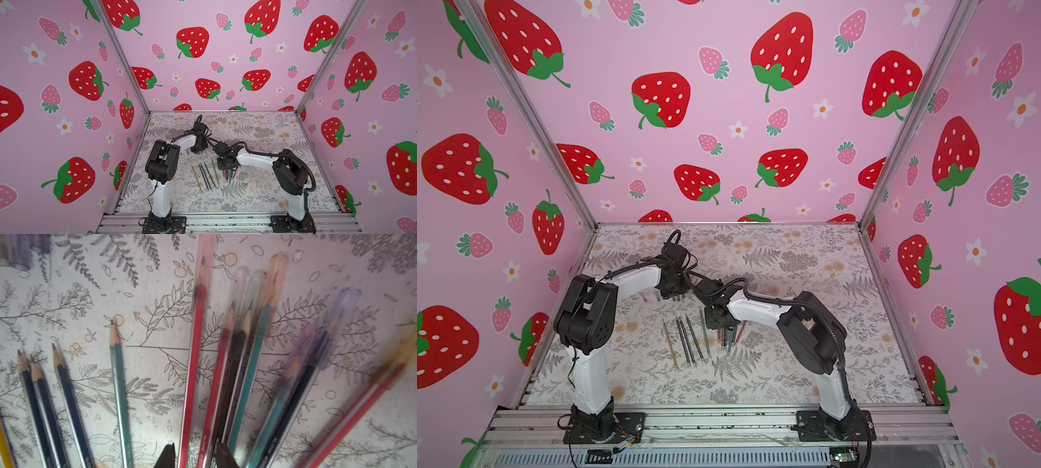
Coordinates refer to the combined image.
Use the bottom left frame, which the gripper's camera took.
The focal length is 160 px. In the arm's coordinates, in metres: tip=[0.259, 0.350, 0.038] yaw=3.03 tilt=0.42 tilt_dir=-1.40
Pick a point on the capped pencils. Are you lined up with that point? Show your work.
Capped pencils: pixel (253, 364)
Spot straight below the gripper: (198, 438)
Error right in the picture ≈ 0.037 m
Error up in the picture ≈ 0.051 m
Picture right, in the arm's axes = (cos(yaw), sin(yaw)) = (cos(3.03), sin(3.03)) = (-0.994, 0.111)
Picture up, in the arm's axes = (-sin(yaw), cos(yaw)) = (-0.111, -0.994)
Move = error right × picture right + error up × picture up = 0.037 × (-0.994, 0.111) + 0.051 × (-0.111, -0.994) = (-0.042, -0.047) m
Target = tip + move = (0.259, 0.350) + (-0.042, -0.047) = (0.217, 0.303) m
Distance to move = √((-0.042)² + (-0.047)²) = 0.063 m
Lined up (within 0.02 m)? 0.063 ≥ 0.02, so no
